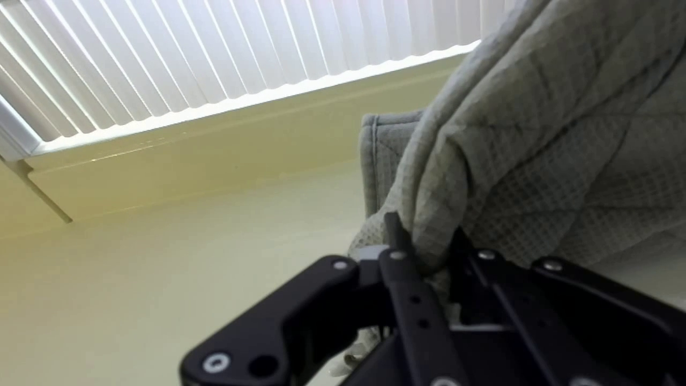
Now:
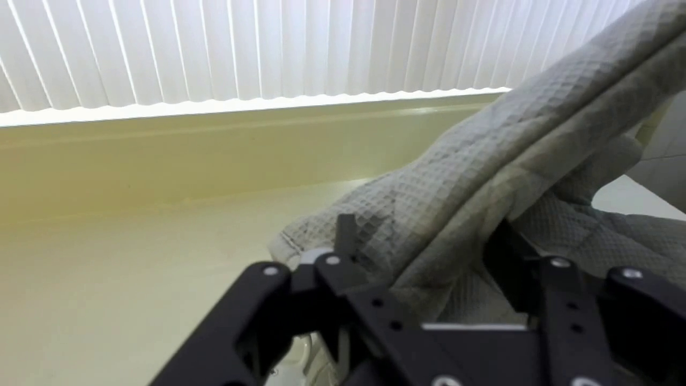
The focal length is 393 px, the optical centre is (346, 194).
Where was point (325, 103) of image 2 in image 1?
[392, 70]
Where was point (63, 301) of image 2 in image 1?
[192, 261]
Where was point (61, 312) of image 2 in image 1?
[190, 270]
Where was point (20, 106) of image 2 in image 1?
[151, 113]
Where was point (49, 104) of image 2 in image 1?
[168, 109]
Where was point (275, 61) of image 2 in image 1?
[335, 39]
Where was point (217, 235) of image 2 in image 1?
[302, 206]
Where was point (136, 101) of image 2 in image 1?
[227, 96]
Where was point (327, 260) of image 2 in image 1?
on the gripper
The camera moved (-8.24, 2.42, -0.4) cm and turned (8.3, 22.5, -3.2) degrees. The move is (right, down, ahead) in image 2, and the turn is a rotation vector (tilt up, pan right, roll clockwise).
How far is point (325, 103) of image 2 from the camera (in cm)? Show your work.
In image 1: (392, 70)
Lens distortion: small
Corrected for the turn = (392, 70) rotated by (-8.3, -22.5, 3.2) degrees = (241, 127)
Shift in x = 241 - 325 = -84 px
Pixels from centre = 241 - 346 = -105 px
Depth = (focal length × move right - pixels from centre × move ahead) / shift = (393 × (-8.24) - (-105) × (-0.4)) / (-84) = (-3238.32 - 42) / (-84) = -3280.32 / (-84) = 39.1 cm
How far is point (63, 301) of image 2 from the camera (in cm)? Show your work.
In image 1: (192, 261)
Lens distortion: small
Corrected for the turn = (192, 261) rotated by (-8.3, -22.5, 3.2) degrees = (-53, 335)
Shift in x = -53 - 63 = -116 px
Pixels from centre = -53 - 346 = -399 px
Depth = (focal length × move right - pixels from centre × move ahead) / shift = (393 × (-8.24) - (-399) × (-0.4)) / (-116) = (-3238.32 - 159.6) / (-116) = -3397.92 / (-116) = 29.3 cm
